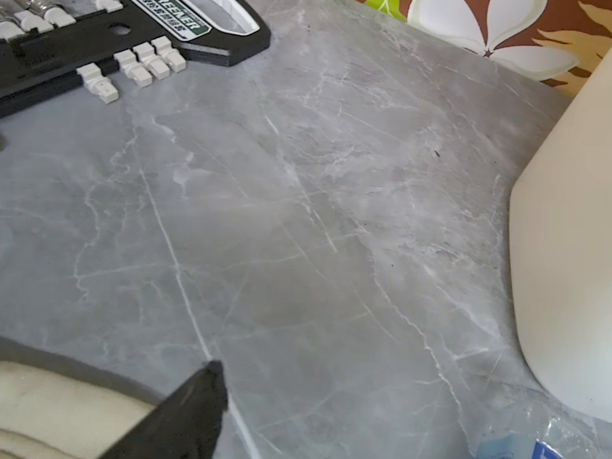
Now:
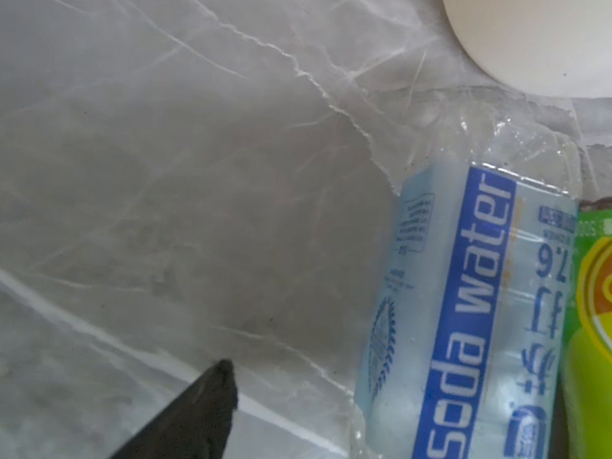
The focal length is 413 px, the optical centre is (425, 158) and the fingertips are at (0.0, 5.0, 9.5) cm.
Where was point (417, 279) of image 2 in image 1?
out of view
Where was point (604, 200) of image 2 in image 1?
out of view
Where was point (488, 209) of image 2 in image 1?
out of view
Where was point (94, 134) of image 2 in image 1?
[313, 352]
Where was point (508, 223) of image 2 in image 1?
out of view
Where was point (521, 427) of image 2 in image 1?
out of view
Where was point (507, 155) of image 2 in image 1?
[556, 441]
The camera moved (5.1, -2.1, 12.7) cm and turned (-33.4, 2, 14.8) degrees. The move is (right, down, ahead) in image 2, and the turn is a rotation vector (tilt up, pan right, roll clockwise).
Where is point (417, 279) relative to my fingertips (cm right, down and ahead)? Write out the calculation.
Same point in image 1: out of view, so can't triangulate
Estimated depth: about 11.8 cm
Right of the camera: about -0.2 cm
Down from the camera: about 3.2 cm
From the fingertips = (right, down, depth) - fingertips = (-0.2, 3.2, 11.8) - (0.0, 5.0, 9.5) = (-0.2, -1.8, 2.3) cm
Would closing now pinch that exact spot? no
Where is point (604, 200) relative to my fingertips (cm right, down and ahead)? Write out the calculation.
Same point in image 1: out of view, so can't triangulate
Estimated depth: about 14.0 cm
Right of the camera = (x - centre x) * depth / focal length = (604 - 425) * 14.0 / 413 = 6.1 cm
Down from the camera = (y - centre y) * depth / focal length = (200 - 158) * 14.0 / 413 = 1.4 cm
From the fingertips = (right, down, depth) - fingertips = (6.1, 1.4, 14.0) - (0.0, 5.0, 9.5) = (6.1, -3.6, 4.5) cm
Would closing now pinch that exact spot? no
